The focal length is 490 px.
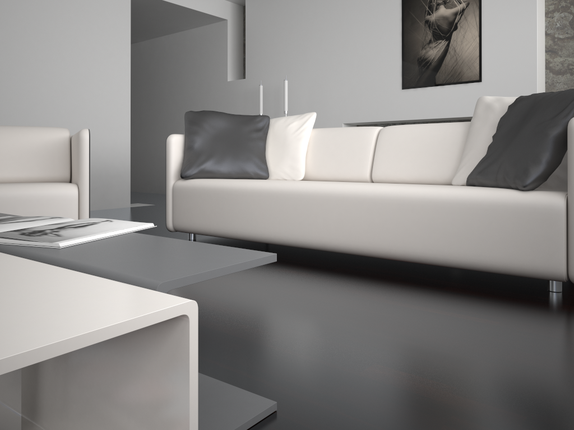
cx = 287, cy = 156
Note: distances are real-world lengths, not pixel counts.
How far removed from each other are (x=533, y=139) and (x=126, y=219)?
319cm

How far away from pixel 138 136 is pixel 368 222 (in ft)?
19.3

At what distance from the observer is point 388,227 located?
2.16 meters

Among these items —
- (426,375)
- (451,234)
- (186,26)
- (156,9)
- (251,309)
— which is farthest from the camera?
(186,26)

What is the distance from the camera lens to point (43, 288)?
28.6 inches

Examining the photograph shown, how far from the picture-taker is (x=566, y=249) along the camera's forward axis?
1.78 meters

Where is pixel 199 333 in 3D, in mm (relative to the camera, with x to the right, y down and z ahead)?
(-252, 515, 1424)

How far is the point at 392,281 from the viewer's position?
2.03 meters

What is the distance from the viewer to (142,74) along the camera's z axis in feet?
24.2

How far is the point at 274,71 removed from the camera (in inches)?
226

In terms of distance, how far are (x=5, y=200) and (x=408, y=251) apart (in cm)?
185

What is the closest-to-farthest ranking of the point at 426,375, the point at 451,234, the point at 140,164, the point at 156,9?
1. the point at 426,375
2. the point at 451,234
3. the point at 156,9
4. the point at 140,164

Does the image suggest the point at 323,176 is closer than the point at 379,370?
No

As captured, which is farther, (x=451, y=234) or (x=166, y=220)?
(x=166, y=220)

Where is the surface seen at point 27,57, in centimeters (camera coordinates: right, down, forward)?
(-228, -87, 434)

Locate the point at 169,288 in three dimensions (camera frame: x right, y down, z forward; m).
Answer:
(-0.18, 0.21, 0.77)

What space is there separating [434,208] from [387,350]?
867 millimetres

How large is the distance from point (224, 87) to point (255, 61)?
0.60 meters

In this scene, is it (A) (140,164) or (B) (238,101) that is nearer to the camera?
(B) (238,101)

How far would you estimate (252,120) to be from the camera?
10.6 ft

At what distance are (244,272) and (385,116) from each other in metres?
3.03

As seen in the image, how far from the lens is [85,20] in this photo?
476cm

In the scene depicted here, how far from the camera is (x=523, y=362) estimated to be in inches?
48.2
